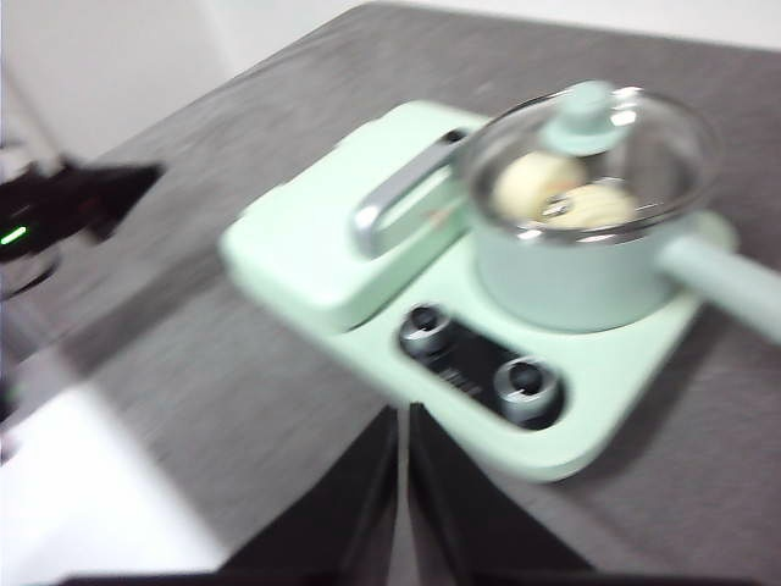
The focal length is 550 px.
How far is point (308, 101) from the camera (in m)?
0.82
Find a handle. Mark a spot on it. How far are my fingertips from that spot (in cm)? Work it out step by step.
Where the fingertips would meet: pixel (404, 423), depth ~ 12.3 cm
Handle: pixel (738, 286), depth ~ 30.3 cm
Ahead = object depth - fingertip depth = 30.3 - 12.3 = 18.0 cm
Right of the fingertips ~ 18.4 cm
Down from the fingertips ~ -3.2 cm
Distance = sqrt(ahead**2 + right**2 + down**2) = sqrt(18.0**2 + 18.4**2 + (-3.2)**2) = 25.9 cm
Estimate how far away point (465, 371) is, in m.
0.37
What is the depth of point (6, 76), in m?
1.26
